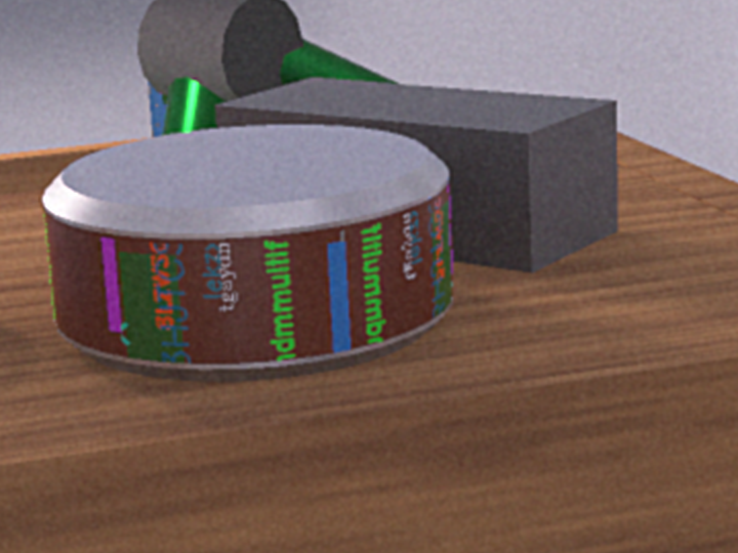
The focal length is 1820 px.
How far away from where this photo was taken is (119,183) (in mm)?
367

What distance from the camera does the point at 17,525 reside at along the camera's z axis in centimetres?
32.0

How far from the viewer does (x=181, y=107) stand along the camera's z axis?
0.982 meters

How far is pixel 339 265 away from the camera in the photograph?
0.347 meters

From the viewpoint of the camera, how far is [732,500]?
362 mm

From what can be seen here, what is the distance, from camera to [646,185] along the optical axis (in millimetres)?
490
